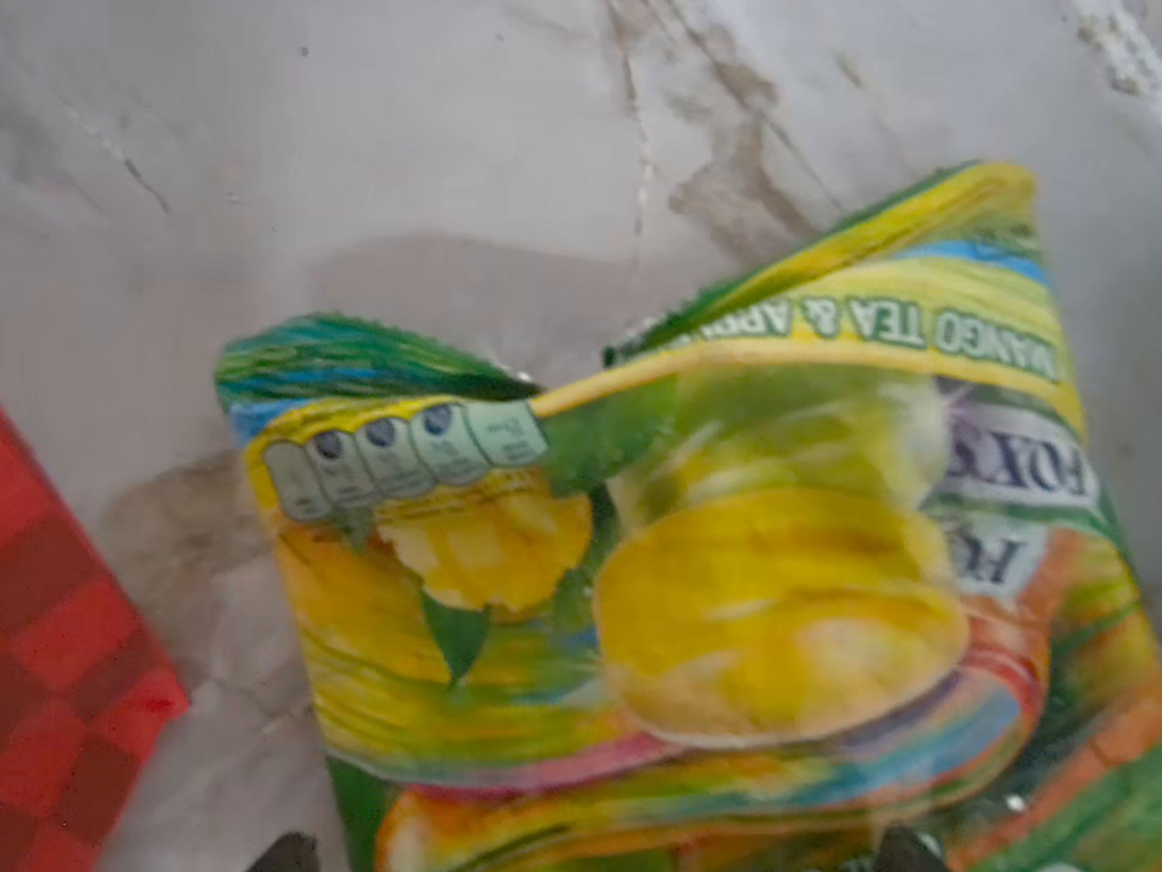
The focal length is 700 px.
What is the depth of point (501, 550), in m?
0.097
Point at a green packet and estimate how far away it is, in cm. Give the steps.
Pixel: (717, 607)
Opposite edges: (339, 805), (1146, 621)
Size in the image = √((1146 − 339)² + (805 − 621)²) = 828 px
Physical size ≈ 11.3 cm
Depth = focal length × physical size ÷ size in the image = 700 × 11.3 ÷ 828 = 9.6 cm
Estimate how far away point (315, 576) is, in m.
0.098
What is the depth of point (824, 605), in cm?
9.3
